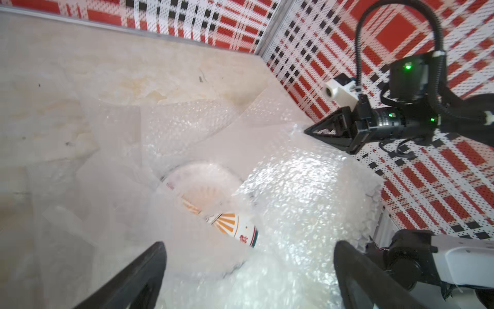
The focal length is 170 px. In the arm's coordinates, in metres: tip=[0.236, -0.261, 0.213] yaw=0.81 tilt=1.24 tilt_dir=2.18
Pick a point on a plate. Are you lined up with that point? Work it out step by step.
Plate: pixel (240, 230)
Going straight down, the gripper lands at: (175, 288)
Offset right in the picture ≈ 0.088 m
Offset up in the picture ≈ 0.080 m
Picture right, in the arm's axes = (cos(yaw), sin(yaw)) = (cos(0.81), sin(0.81)) = (0.689, 0.724)
Picture up, in the arm's axes = (-sin(yaw), cos(yaw)) = (-0.724, 0.689)
Move = offset right × picture right + offset up × picture up = 0.088 × (0.689, 0.724) + 0.080 × (-0.724, 0.689) = (0.003, 0.119) m
Goal = tip + move = (0.236, -0.261) + (0.003, 0.119) = (0.239, -0.142) m
Distance to move = √(0.003² + 0.119²) = 0.119 m
Lined up (within 0.02 m)? 0.119 ≥ 0.02, so no
